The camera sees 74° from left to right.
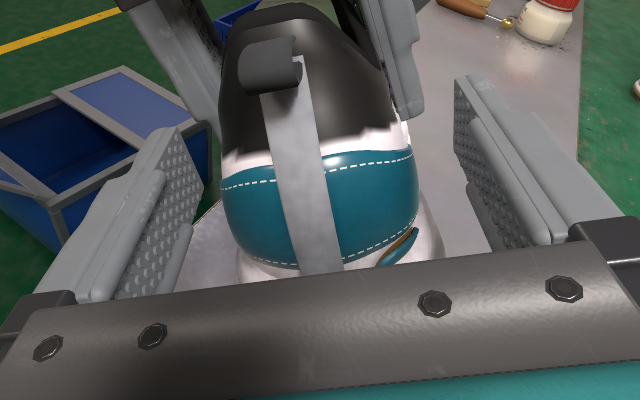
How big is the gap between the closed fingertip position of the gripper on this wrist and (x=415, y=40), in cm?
4.8

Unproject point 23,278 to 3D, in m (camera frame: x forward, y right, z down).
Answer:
(1.077, -0.755, 0.200)

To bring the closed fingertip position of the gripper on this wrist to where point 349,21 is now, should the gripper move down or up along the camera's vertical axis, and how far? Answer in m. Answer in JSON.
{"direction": "up", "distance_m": 0.040}

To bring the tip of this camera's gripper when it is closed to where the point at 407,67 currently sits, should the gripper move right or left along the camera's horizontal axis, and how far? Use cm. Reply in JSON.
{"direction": "right", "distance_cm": 3.2}

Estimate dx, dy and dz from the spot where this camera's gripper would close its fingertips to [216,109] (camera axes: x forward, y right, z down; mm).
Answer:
(9, -39, -12)

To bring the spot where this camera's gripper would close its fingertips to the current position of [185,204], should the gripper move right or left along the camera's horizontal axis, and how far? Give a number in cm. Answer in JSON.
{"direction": "left", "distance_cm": 4.5}

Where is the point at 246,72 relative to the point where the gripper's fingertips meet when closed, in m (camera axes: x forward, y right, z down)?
(-0.070, -0.014, -0.002)

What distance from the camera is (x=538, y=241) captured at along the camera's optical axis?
0.269 ft

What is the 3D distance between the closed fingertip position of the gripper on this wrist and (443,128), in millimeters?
358

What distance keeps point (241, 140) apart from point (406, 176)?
1.81 inches

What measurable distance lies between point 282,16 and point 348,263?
0.065m

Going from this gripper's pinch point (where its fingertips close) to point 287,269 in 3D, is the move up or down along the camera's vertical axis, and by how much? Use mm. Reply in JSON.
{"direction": "down", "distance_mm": 42}

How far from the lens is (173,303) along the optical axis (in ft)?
0.230

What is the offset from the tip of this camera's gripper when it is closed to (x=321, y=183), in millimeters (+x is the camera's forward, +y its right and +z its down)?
(-49, 1, 19)

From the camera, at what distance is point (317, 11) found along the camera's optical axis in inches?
3.86

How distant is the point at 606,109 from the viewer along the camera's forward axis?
1.946ft

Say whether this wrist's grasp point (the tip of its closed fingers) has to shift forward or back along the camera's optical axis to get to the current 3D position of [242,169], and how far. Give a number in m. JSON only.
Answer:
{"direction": "back", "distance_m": 0.042}

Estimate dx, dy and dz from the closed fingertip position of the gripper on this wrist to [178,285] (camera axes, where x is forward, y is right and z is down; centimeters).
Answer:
(12.9, -9.3, 7.9)

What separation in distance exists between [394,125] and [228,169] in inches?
1.88

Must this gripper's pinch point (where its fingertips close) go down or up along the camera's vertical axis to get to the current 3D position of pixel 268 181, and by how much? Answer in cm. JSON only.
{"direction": "down", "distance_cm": 1.8}
